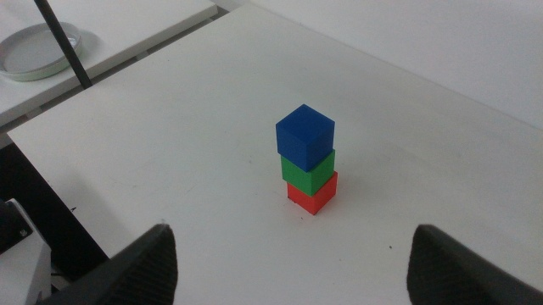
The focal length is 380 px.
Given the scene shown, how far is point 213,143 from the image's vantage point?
0.637 meters

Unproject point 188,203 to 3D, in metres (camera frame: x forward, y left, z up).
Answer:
(0.556, 0.112, -0.072)

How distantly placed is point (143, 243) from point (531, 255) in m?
0.541

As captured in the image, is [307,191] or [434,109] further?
[434,109]

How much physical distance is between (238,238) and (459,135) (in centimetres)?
39.6

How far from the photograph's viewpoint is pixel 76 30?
2.841ft

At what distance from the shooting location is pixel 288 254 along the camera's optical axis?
1.628 ft

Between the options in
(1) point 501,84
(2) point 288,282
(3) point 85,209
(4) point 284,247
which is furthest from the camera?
(1) point 501,84

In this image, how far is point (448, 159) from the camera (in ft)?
1.950

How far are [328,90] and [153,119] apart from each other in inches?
12.83

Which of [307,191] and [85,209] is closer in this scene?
[307,191]

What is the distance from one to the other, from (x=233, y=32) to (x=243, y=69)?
144 millimetres

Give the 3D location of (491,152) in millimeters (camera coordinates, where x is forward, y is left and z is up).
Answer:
(600, -352, 2)

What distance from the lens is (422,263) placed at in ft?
0.359

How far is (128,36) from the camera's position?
868 millimetres

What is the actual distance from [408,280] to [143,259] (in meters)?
0.080

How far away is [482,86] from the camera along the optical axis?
646 millimetres

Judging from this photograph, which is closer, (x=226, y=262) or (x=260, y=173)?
(x=226, y=262)

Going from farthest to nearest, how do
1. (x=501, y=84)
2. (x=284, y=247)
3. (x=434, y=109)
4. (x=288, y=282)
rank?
(x=434, y=109)
(x=501, y=84)
(x=284, y=247)
(x=288, y=282)

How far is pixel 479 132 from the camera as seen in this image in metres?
0.631

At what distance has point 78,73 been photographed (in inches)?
28.51

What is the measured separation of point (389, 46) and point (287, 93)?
21.5cm

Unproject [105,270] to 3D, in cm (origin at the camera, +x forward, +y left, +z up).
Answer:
(8.7, 3.6, -2.6)
